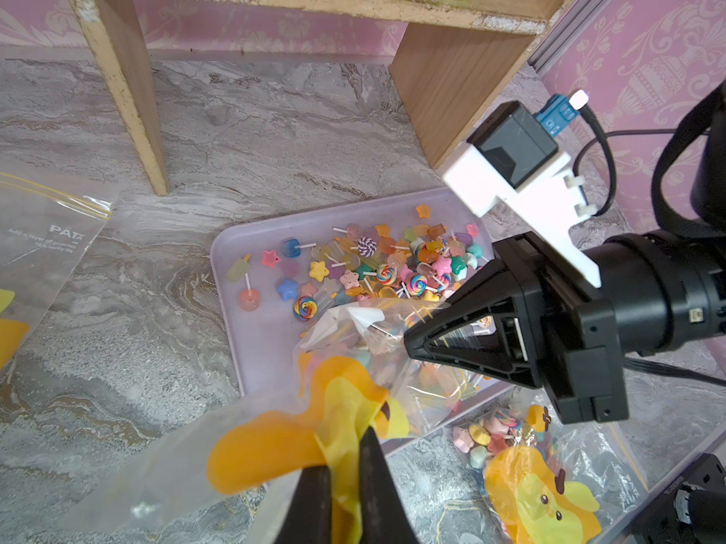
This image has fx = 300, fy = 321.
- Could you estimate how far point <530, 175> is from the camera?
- 153 mm, roughly.
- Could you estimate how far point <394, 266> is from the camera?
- 372 mm, roughly.
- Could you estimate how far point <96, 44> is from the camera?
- 186 mm, roughly.
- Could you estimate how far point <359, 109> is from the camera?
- 485 mm, roughly.
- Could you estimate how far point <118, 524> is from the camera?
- 236 mm, roughly.
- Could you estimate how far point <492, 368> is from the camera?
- 195 mm, roughly.
